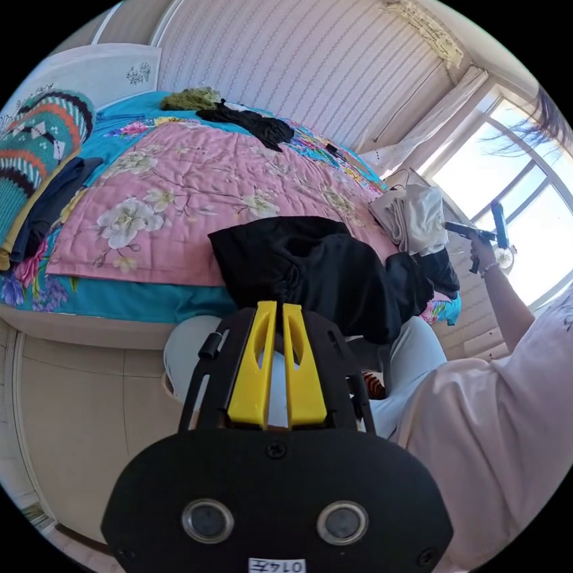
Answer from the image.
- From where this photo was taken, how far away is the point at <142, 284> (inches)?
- 11.6 inches
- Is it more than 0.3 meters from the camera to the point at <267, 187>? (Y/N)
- Y
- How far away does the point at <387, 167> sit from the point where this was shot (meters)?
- 2.085 meters
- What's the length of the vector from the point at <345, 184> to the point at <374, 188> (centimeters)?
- 63.7 centimeters
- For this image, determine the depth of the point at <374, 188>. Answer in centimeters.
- 140.7 centimeters
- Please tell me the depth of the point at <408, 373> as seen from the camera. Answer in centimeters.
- 41.4 centimeters
